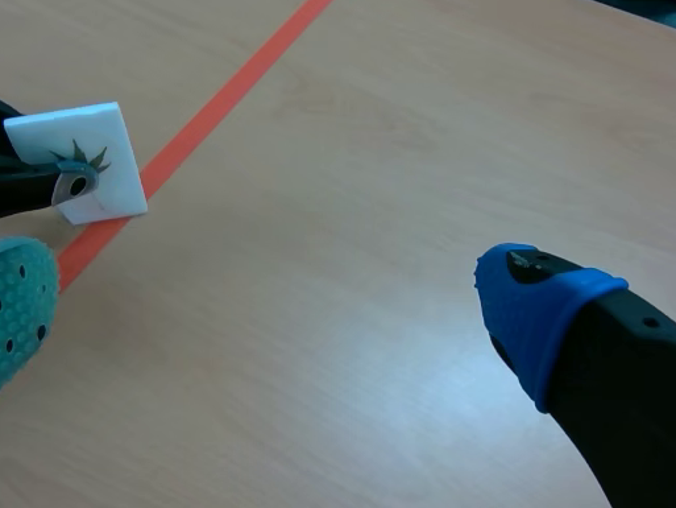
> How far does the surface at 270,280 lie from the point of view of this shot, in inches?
13.1 inches
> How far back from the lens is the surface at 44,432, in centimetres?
27.1 centimetres
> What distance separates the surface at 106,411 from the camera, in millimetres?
280 millimetres
